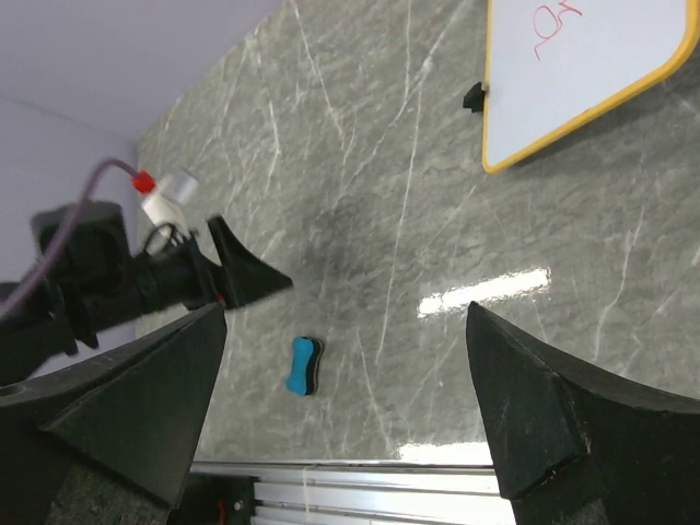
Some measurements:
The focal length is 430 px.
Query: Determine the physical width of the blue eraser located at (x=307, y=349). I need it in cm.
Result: 3.4 cm
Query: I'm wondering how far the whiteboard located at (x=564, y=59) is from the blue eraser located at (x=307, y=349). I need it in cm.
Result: 40.5 cm
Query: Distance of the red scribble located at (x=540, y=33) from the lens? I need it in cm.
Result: 34.0 cm
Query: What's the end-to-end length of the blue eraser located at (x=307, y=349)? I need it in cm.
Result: 7.3 cm
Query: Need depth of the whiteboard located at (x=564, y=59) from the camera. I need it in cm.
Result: 30.8 cm
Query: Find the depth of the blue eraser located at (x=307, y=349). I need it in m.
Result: 0.537 m
